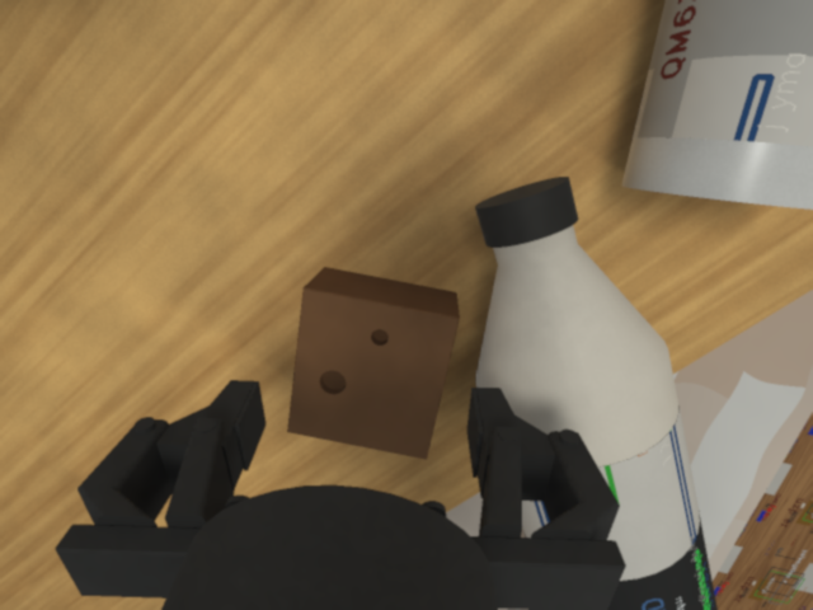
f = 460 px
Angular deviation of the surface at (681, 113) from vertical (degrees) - 32 deg
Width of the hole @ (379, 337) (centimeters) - 0.6 centimeters
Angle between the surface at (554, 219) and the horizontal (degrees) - 22 deg
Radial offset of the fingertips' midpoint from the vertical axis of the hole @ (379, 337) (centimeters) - 0.8 centimeters
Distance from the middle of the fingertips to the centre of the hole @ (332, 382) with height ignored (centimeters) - 2.1 centimeters
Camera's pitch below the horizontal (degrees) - 71 deg
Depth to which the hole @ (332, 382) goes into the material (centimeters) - 0.4 centimeters
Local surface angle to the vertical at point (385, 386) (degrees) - 90 deg
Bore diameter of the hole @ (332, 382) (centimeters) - 1.0 centimeters
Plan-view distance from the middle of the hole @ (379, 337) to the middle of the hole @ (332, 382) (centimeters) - 2.6 centimeters
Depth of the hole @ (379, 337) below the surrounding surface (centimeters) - 0.4 centimeters
